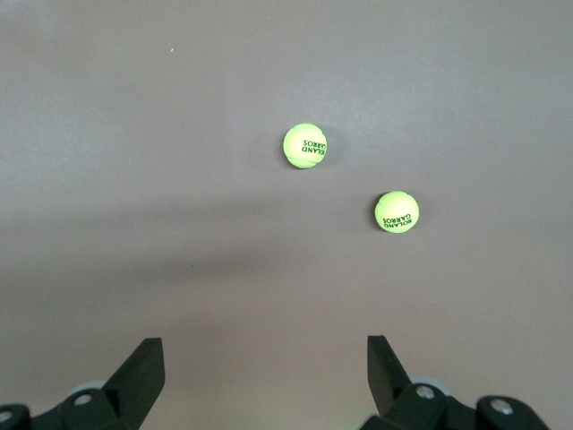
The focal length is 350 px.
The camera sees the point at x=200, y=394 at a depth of 668 mm.
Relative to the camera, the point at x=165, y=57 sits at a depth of 554 mm.
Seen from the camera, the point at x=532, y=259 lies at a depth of 611 mm.
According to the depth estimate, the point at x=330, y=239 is 608 mm from the camera.
